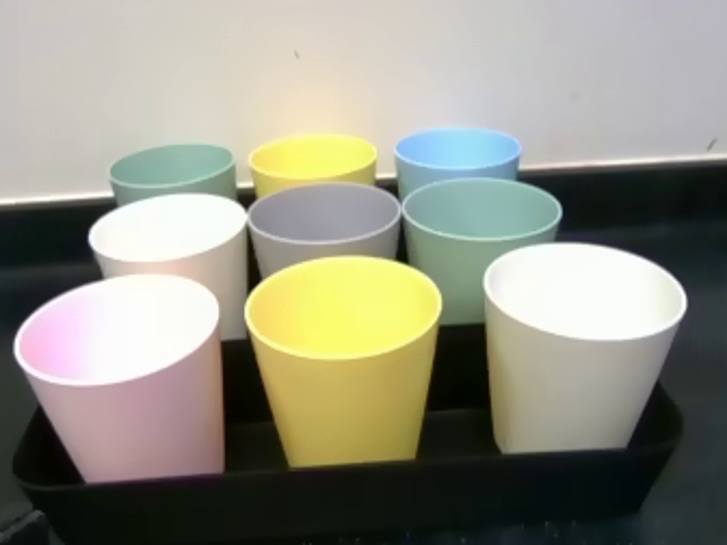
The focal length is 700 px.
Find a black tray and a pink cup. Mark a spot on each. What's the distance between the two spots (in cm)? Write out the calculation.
Black tray: pixel (466, 485), depth ≈ 28.0 cm
Pink cup: pixel (115, 347), depth ≈ 30.5 cm
Offset in the image plane ≈ 15.9 cm
Depth offset = 30.5 − 28.0 = 2.5 cm
Distance = √(offset in the image plane² + depth offset²) = √(15.9² + 2.5²) = 16.1 cm
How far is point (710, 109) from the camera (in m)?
0.502
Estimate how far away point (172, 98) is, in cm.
47.7
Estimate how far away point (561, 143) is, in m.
0.511
